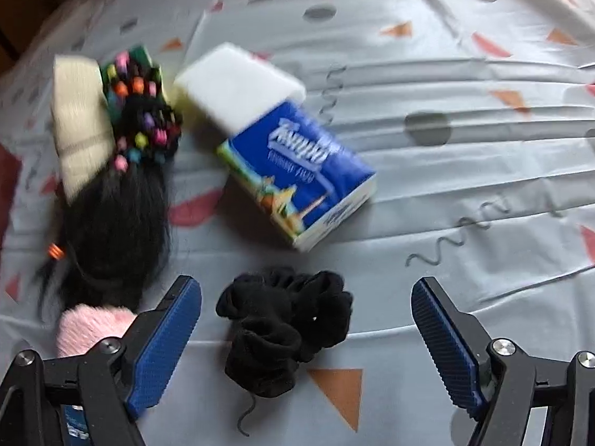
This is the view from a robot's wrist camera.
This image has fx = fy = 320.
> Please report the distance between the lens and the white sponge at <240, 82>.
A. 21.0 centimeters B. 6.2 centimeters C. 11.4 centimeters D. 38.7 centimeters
A. 21.0 centimeters
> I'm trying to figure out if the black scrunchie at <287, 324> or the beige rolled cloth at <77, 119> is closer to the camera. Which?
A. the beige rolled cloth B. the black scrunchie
B. the black scrunchie
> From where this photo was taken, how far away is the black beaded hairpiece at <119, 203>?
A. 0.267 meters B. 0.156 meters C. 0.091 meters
B. 0.156 meters
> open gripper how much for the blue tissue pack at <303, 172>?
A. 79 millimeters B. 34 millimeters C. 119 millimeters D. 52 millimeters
D. 52 millimeters
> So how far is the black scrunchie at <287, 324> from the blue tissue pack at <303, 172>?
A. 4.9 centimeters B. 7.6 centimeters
B. 7.6 centimeters
